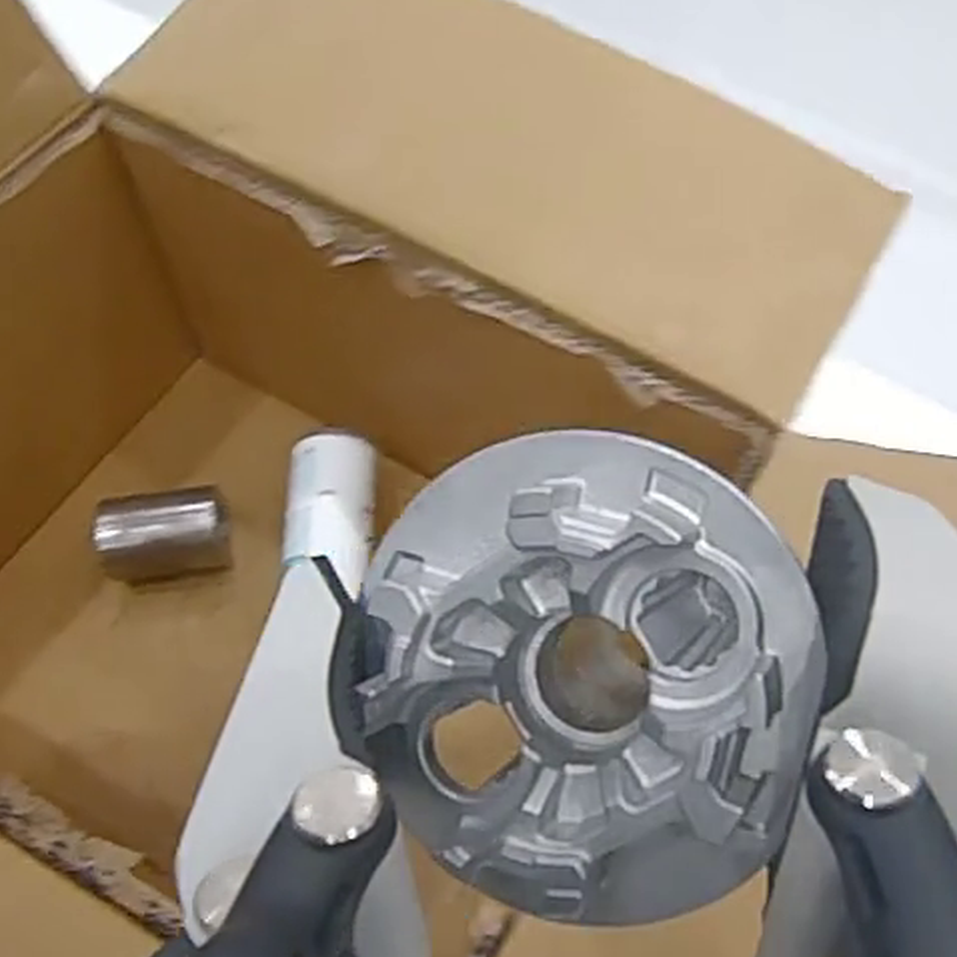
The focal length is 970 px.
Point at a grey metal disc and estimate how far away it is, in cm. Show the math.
Position in the image: (577, 745)
Edges: (521, 911), (638, 441)
Span in pixels = √((638 − 521)² + (911 − 441)²) = 484 px
Physical span ≈ 5.4 cm
Depth = focal length × physical span ÷ span in pixels = 970 × 5.4 ÷ 484 = 10.8 cm
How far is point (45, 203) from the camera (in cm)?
37.6
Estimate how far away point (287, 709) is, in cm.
9.9
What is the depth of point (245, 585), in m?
0.451
